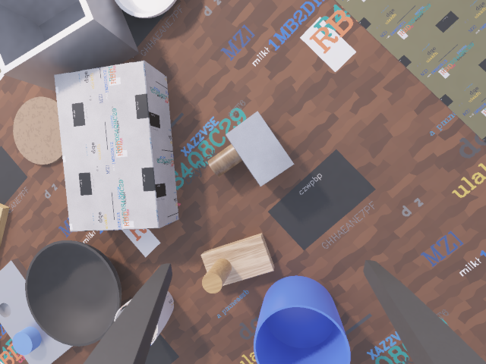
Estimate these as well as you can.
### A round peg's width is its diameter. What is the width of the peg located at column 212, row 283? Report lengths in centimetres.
2 centimetres

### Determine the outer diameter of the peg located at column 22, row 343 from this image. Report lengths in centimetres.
3 centimetres

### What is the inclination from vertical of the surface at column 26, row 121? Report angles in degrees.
90°

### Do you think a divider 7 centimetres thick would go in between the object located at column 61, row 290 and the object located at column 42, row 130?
yes

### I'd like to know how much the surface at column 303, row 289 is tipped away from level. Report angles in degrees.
89°

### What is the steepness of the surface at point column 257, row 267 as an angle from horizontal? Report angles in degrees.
0°

